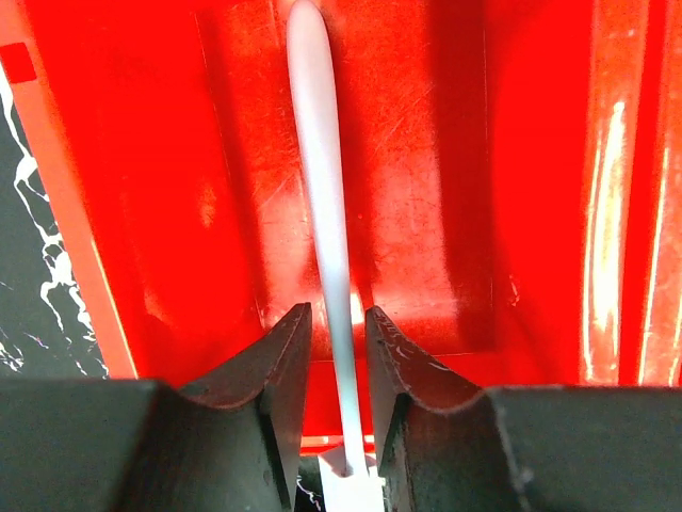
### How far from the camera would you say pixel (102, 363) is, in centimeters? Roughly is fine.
20

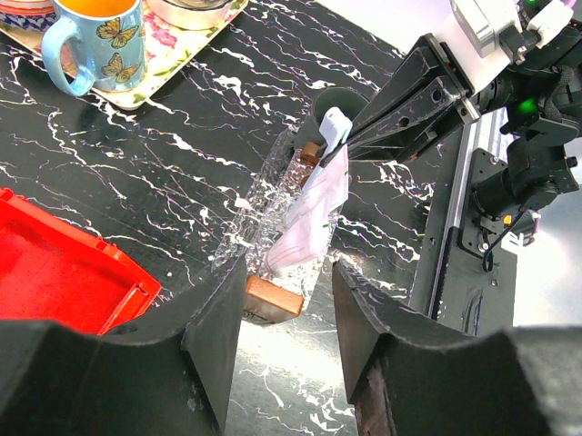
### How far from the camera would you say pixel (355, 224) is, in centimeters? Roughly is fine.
49

